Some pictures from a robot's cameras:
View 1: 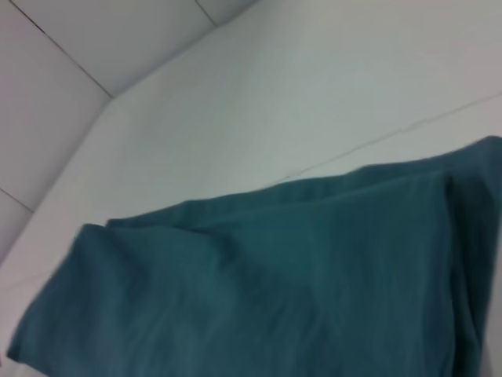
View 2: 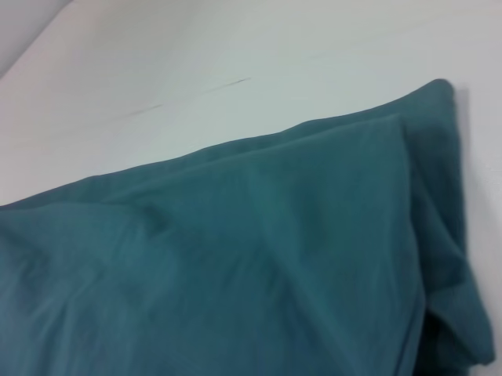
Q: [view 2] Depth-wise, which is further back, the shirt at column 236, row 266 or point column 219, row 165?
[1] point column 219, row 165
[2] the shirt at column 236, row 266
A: 1
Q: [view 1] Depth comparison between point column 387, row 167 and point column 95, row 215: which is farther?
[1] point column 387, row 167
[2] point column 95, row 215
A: 2
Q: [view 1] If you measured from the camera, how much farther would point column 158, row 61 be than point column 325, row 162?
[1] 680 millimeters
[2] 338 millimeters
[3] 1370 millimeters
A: 1
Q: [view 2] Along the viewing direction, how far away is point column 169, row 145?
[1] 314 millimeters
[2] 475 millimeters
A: 2
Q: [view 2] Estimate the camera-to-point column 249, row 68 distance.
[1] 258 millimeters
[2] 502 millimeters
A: 2
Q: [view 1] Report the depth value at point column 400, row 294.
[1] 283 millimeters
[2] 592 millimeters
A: 1
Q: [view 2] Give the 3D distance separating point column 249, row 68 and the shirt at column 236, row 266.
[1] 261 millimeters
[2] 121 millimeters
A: 1
